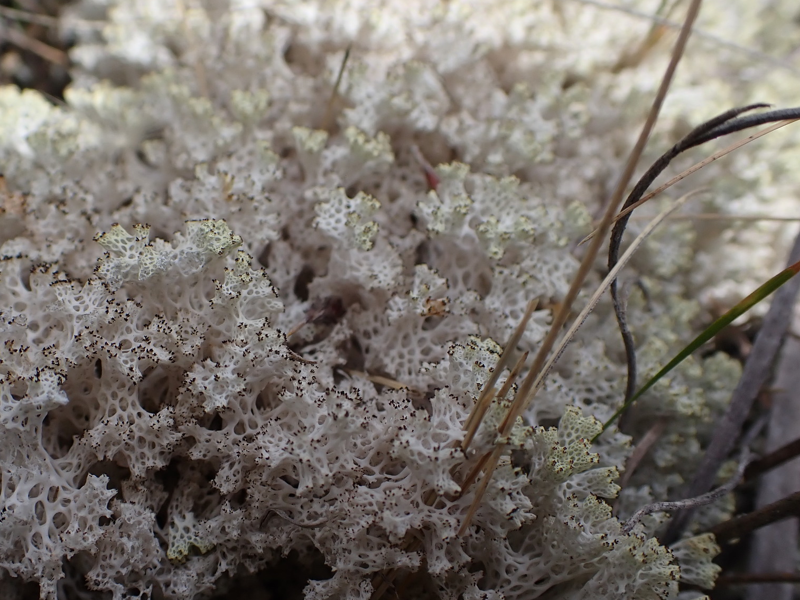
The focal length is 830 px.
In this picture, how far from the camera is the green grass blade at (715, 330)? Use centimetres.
7.0 cm.
